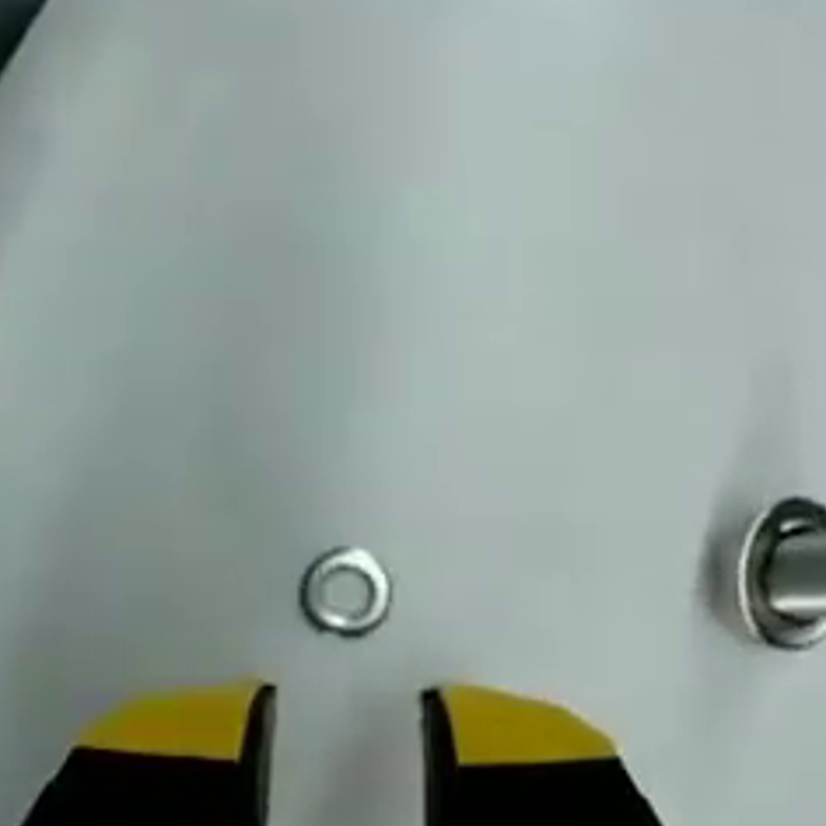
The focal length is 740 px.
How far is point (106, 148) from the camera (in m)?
0.182
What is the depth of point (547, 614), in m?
0.153
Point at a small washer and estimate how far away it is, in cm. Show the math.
Pixel: (348, 586)
Edges: (302, 591), (390, 591)
Size in pixels = 390 - 302 = 88 px
True size ≈ 1.9 cm
Distance = focal length × true size / size in pixels = 740 × 1.9 / 88 = 16.0 cm
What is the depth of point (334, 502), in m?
0.159
